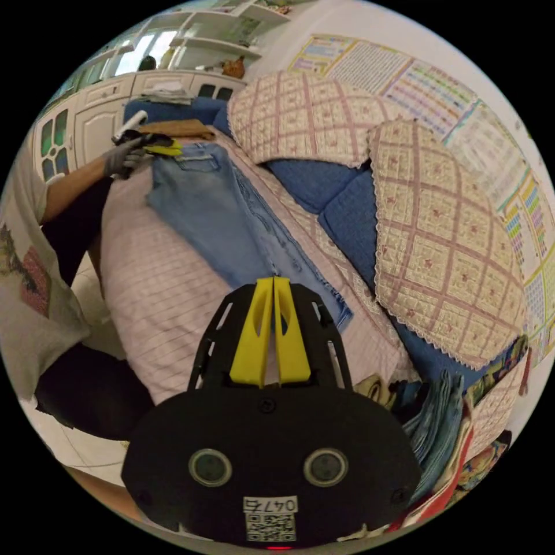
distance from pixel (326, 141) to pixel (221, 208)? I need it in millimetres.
409 millimetres
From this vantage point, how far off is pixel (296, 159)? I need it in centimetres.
46.1 centimetres
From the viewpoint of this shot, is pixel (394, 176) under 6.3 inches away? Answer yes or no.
no
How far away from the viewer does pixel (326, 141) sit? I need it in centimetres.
40.2 centimetres
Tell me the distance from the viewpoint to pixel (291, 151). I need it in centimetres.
45.3 centimetres
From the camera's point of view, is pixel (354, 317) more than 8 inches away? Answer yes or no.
yes
